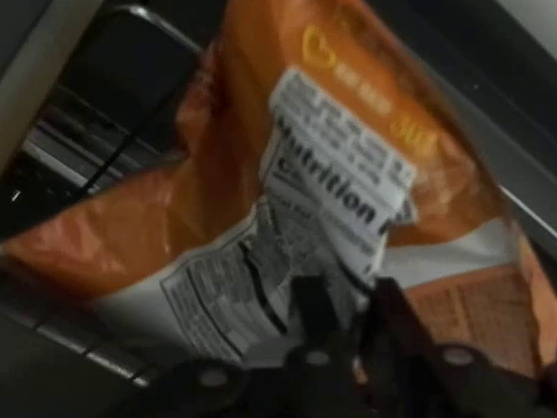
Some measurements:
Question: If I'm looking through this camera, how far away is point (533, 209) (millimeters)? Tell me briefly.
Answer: Along the camera's viewing axis, point (533, 209) is 277mm out.

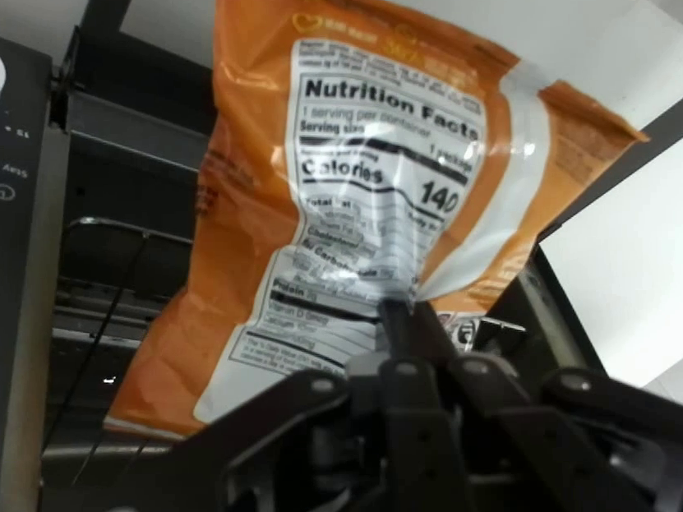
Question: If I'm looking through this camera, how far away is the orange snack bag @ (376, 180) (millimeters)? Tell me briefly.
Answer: Along the camera's viewing axis, the orange snack bag @ (376, 180) is 149mm out.

